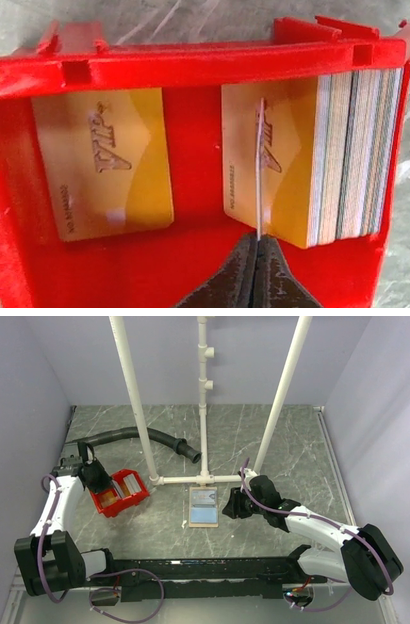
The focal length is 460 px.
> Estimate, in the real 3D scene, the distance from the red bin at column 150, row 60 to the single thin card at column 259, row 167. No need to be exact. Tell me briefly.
Best guess: 0.09 meters.
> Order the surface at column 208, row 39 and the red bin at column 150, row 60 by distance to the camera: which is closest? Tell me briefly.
The red bin at column 150, row 60 is nearer.
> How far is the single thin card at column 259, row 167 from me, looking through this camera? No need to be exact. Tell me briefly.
Looks like 0.22 meters.
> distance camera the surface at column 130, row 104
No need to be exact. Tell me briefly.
I'd estimate 0.21 meters.
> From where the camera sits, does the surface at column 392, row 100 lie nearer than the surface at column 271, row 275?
no
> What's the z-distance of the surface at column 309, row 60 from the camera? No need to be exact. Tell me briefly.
Looks like 0.15 meters.
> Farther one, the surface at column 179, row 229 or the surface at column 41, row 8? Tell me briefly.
That's the surface at column 179, row 229.
